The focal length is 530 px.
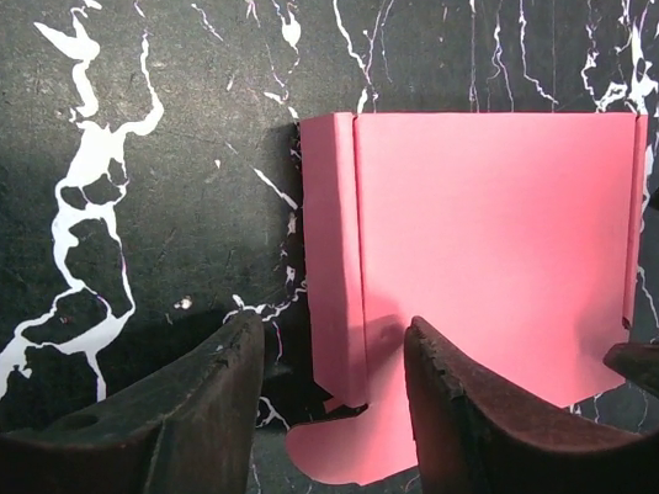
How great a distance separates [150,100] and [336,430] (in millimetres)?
102

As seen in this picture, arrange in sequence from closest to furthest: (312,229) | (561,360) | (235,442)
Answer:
(235,442), (312,229), (561,360)

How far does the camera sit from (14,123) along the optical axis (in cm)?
12.4

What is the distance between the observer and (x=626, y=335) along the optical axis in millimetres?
203

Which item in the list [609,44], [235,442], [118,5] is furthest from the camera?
[609,44]

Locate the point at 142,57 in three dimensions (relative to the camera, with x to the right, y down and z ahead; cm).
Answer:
(-4.7, -4.7, 13.5)

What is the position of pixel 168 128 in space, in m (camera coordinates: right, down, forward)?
(-0.042, -0.031, 0.140)

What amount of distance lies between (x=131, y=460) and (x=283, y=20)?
129mm

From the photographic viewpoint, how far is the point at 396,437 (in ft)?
0.51

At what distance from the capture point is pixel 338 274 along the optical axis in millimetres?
144

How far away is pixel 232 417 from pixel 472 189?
0.313 feet

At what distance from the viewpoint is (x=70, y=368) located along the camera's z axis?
136 millimetres

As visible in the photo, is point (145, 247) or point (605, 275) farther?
point (605, 275)

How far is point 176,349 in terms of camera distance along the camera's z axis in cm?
14.8

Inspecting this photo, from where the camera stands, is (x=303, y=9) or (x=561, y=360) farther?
(x=561, y=360)

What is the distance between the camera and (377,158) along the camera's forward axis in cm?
13.9

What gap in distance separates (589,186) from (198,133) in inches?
5.12

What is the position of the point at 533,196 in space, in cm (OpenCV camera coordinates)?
(6.5, -1.6, 16.9)

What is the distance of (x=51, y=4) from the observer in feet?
0.41

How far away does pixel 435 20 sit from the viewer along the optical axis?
174mm

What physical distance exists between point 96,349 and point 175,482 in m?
0.08

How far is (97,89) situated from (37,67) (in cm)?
1.3

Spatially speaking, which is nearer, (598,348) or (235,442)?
(235,442)
